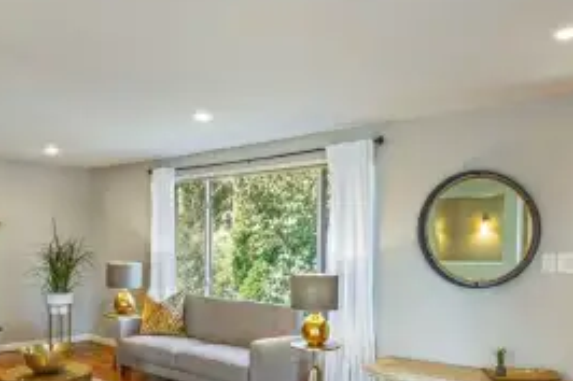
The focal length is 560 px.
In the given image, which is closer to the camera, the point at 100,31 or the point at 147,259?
the point at 100,31

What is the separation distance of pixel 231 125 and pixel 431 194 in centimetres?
171

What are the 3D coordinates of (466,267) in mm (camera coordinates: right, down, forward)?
(1303, 590, 4035)

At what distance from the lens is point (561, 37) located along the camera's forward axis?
2758 mm

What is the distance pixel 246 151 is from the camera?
556 centimetres

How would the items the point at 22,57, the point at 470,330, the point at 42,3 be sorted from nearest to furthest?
1. the point at 42,3
2. the point at 22,57
3. the point at 470,330

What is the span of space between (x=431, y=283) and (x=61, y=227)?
4.98 metres

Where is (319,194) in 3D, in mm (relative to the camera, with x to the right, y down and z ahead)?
(296, 74, 5100)

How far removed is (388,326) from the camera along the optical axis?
14.3 feet

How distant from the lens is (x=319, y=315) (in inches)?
171

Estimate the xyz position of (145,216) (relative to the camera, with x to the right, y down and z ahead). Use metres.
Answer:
(-1.70, 0.35, 6.63)

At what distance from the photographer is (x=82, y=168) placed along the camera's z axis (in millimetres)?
7381

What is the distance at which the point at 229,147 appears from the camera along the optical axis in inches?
223

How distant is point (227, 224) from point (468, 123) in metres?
2.77

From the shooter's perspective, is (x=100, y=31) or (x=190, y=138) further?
(x=190, y=138)

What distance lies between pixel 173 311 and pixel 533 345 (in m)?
3.32

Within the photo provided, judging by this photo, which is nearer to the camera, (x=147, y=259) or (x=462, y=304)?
(x=462, y=304)

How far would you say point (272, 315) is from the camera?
4.83m

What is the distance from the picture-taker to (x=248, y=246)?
569 centimetres

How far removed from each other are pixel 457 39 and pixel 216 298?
11.7 feet

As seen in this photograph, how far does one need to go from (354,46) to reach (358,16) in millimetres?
361

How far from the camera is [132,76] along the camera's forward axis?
335cm

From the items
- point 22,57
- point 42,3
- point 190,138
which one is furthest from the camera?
point 190,138
